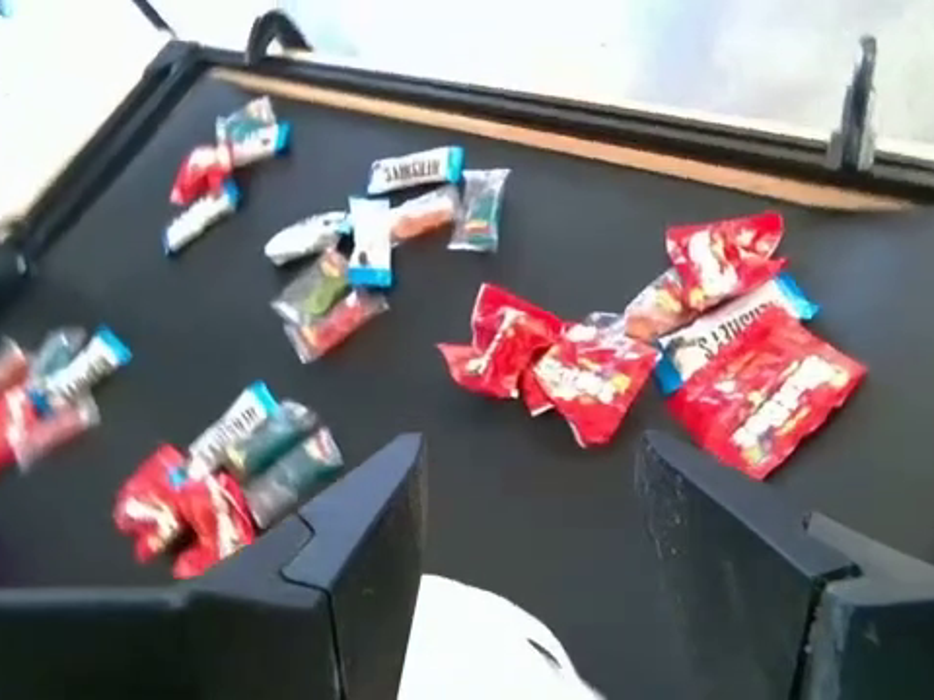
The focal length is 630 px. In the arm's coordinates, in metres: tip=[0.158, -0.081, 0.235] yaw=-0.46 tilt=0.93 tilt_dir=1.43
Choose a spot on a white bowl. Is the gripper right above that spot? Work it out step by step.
White bowl: at (469, 652)
Going straight down, the gripper lands at: (695, 611)
Error right in the picture ≈ -0.089 m
Error up in the picture ≈ -0.021 m
Picture right, in the arm's axes = (cos(yaw), sin(yaw)) = (cos(-0.46), sin(-0.46)) = (0.896, -0.444)
Picture up, in the arm's axes = (-sin(yaw), cos(yaw)) = (0.444, 0.896)
Move = error right · picture right + error up · picture up = -0.089 · (0.896, -0.444) + (-0.021) · (0.444, 0.896) = (-0.089, 0.021) m
Target = tip + move = (0.158, -0.081) + (-0.089, 0.021) = (0.069, -0.060) m
Distance to move = √((-0.089)² + 0.021²) = 0.091 m
Lined up (within 0.02 m)? 0.091 ≥ 0.02, so no
